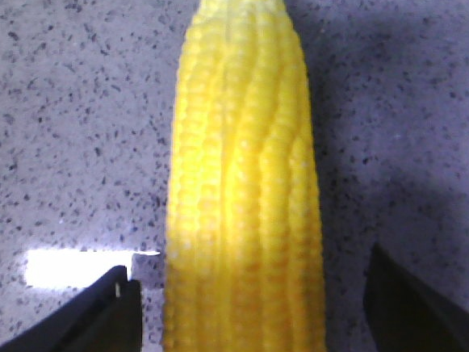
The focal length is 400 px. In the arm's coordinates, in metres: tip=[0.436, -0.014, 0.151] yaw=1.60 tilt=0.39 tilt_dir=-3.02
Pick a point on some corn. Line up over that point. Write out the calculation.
Corn: at (244, 312)
Going straight down, the gripper lands at: (253, 291)
Error right in the image ≈ -0.002 m
Error up in the image ≈ -0.003 m
Image right, in the arm's axes = (cos(yaw), sin(yaw)) = (cos(1.60), sin(1.60)) = (-0.029, 1.000)
Image up, in the arm's axes = (-sin(yaw), cos(yaw)) = (-1.000, -0.029)
Move = error right × image right + error up × image up = -0.002 × (-0.029, 1.000) + (-0.003) × (-1.000, -0.029) = (0.003, -0.002) m
Goal = tip + move = (0.436, -0.014) + (0.003, -0.002) = (0.439, -0.016) m
Length of the move = √(0.003² + (-0.002)²) = 0.004 m
Lined up before moving (within 0.02 m)? 0.004 < 0.02, so yes
